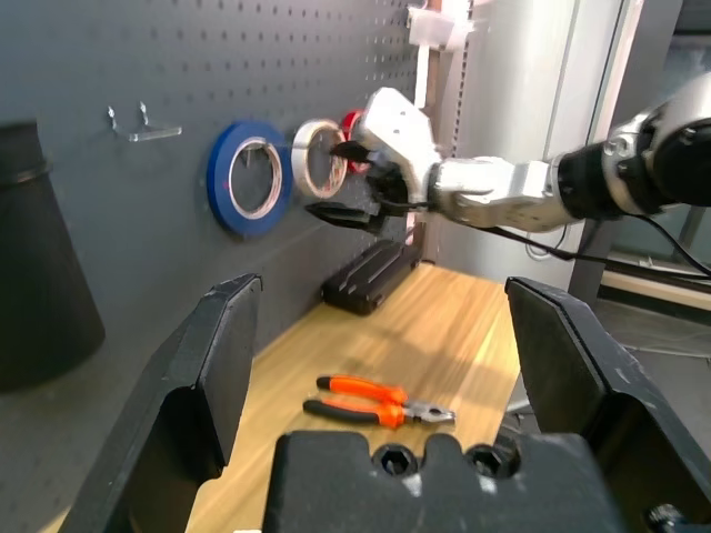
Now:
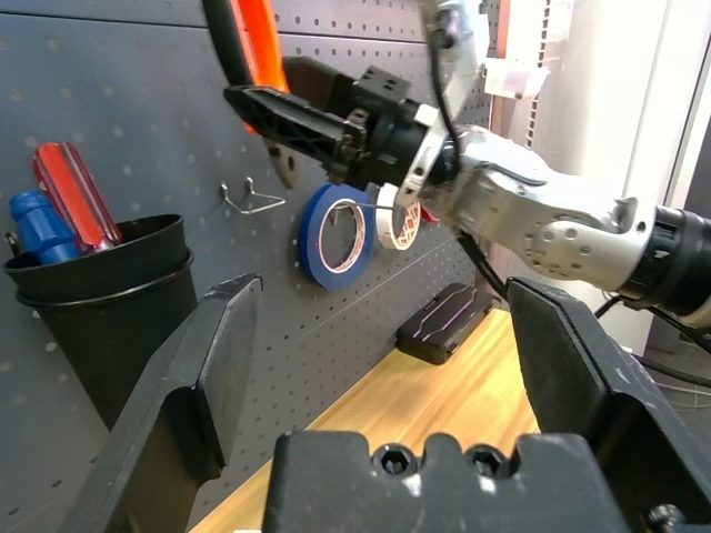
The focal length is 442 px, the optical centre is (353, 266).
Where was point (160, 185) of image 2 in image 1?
[27, 102]
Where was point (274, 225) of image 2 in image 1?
[176, 162]
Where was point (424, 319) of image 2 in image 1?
[351, 272]
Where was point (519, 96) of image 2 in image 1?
[443, 46]
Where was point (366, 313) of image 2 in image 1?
[287, 264]
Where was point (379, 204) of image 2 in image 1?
[294, 145]
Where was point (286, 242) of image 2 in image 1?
[191, 182]
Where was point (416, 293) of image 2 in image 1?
[342, 247]
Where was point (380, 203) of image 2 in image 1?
[295, 144]
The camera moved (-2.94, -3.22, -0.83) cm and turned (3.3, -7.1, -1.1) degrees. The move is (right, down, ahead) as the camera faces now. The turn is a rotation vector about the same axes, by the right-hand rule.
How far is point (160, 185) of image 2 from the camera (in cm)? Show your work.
Same point in image 1: (27, 102)
Lens distortion: small
With the camera's turn undone = (27, 102) rotated by (-3.3, 7.1, 1.1) degrees = (112, 136)
Parallax in y = 136 - 185 = -49 px
Pixels from centre = 136 - 266 = -130 px
Depth = (focal length * move down - pixels from centre * move ahead) / parallax = (442 * (-3.22) - (-130) * (-0.83)) / (-49) = (-1423.24 - 107.9) / (-49) = -1531.14 / (-49) = 31.2 cm
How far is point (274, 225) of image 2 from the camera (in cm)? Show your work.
Same point in image 1: (176, 162)
Lens distortion: small
With the camera's turn undone = (176, 162) rotated by (-3.3, 7.1, 1.1) degrees = (240, 189)
Parallax in y = 189 - 225 = -36 px
Pixels from centre = 189 - 266 = -77 px
Depth = (focal length * move down - pixels from centre * move ahead) / parallax = (442 * (-3.22) - (-77) * (-0.83)) / (-36) = (-1423.24 - 63.91) / (-36) = -1487.15 / (-36) = 41.3 cm
